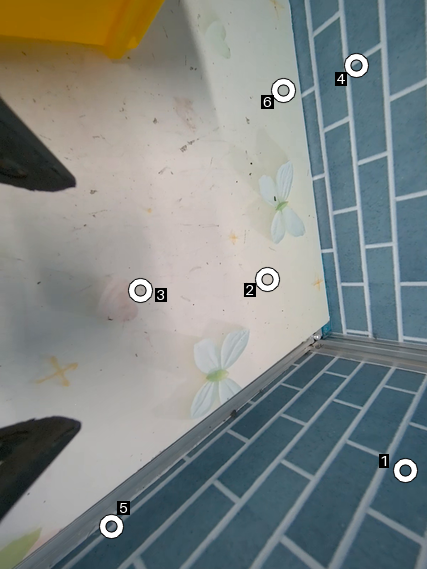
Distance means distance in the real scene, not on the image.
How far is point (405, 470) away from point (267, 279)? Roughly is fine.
24 cm
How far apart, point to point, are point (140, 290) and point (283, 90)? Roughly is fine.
33 cm
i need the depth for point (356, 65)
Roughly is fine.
34 cm
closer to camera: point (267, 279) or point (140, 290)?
point (140, 290)
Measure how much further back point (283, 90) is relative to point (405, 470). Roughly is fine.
12 cm
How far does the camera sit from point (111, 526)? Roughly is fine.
23 cm
